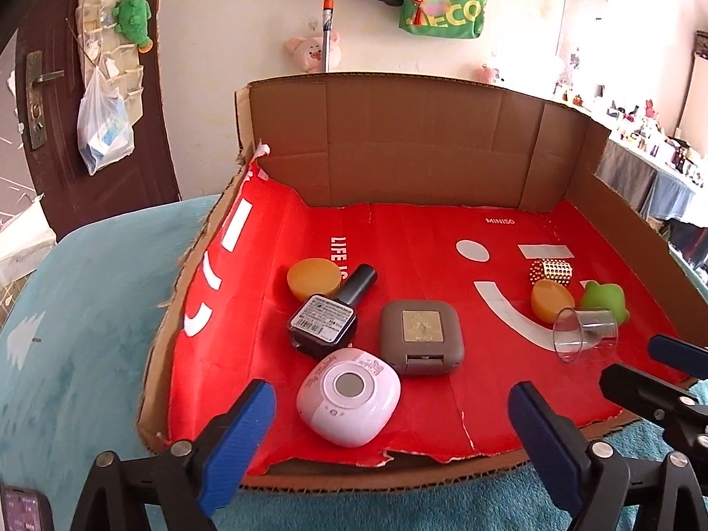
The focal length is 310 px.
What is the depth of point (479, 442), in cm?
14.7
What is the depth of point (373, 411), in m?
0.139
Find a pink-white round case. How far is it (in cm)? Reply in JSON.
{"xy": [348, 404], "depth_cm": 13.7}
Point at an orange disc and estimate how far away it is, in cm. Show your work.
Pixel: (312, 278)
Opposite edges: (287, 284), (340, 270)
Size in pixels = √((340 − 287)² + (284 − 270)²) = 55 px
True size ≈ 3.8 cm
Distance from the camera = focal length × true size ÷ size in pixels = 310 × 3.8 ÷ 55 = 21.4 cm
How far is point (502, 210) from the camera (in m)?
0.327
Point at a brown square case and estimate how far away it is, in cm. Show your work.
Pixel: (422, 337)
Opposite edges: (379, 337), (461, 337)
Size in pixels = 461 − 379 = 82 px
True size ≈ 4.8 cm
Distance from the camera = focal length × true size ÷ size in pixels = 310 × 4.8 ÷ 82 = 18.1 cm
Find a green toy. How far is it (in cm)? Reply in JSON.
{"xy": [603, 301], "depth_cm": 19.1}
